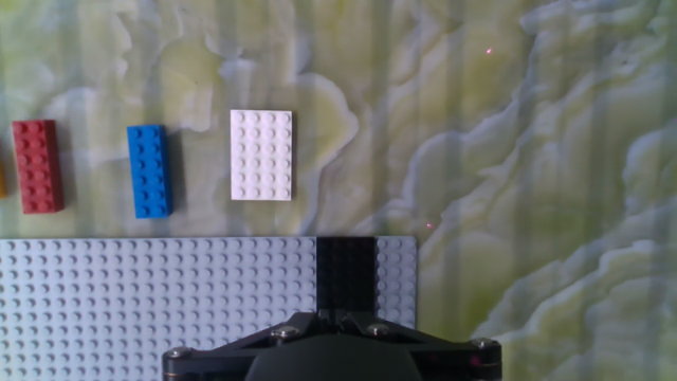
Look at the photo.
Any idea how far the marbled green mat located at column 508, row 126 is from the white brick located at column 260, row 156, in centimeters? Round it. 13 cm.
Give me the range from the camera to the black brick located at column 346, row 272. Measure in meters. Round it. 0.26 m.
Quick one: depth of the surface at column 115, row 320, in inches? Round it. 10 in.
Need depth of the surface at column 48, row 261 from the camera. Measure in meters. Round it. 0.26 m.
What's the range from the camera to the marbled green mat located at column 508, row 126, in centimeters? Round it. 26 cm.
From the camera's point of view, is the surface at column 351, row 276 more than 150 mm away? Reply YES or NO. YES.
